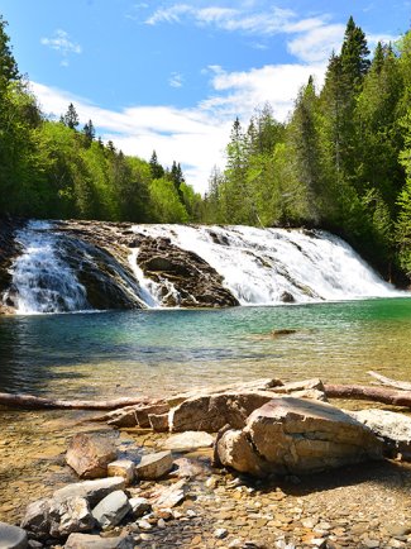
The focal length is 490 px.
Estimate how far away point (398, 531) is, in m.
3.551
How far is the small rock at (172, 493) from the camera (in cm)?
423.4
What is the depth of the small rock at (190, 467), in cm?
490.2
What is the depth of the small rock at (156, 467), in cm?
473.4
